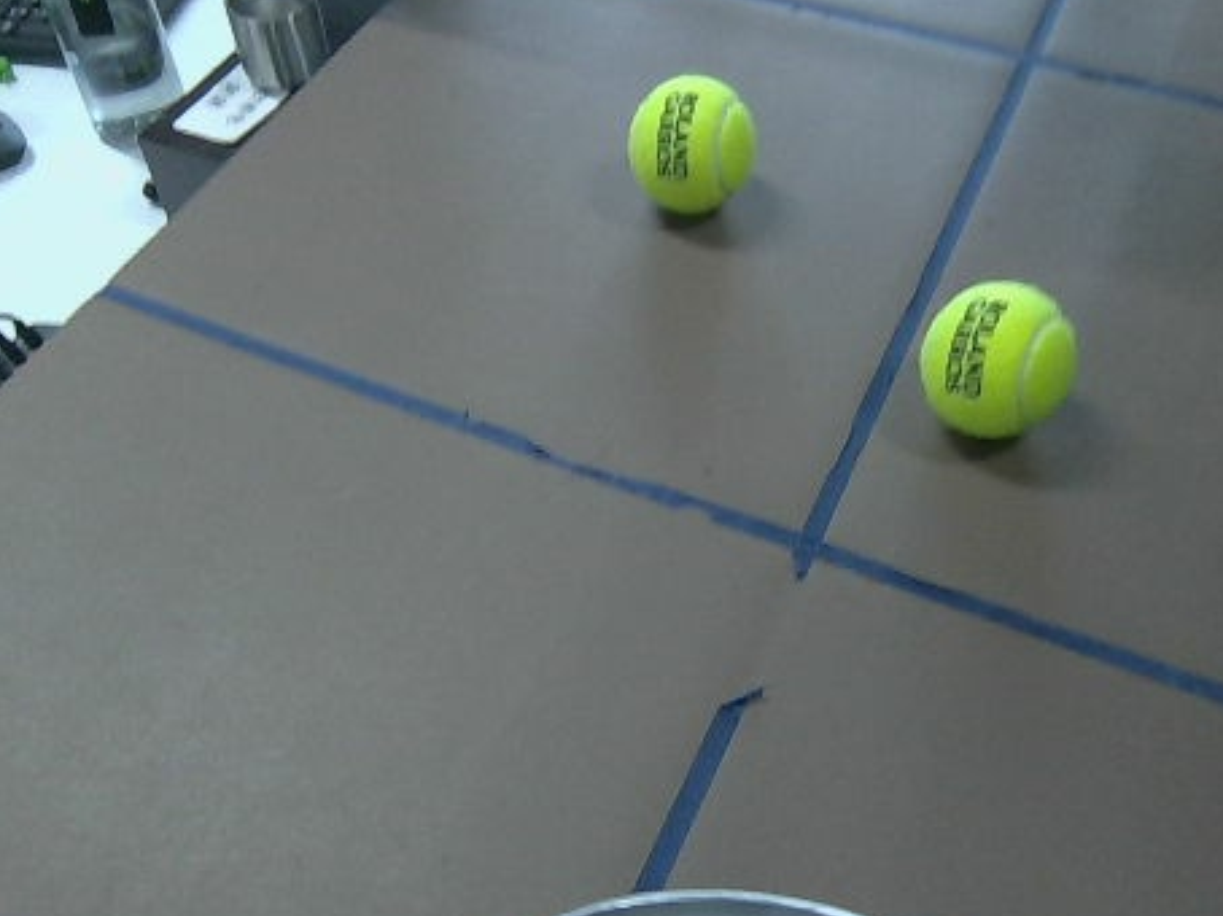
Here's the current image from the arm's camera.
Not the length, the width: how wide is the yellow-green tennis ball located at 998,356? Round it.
7 centimetres

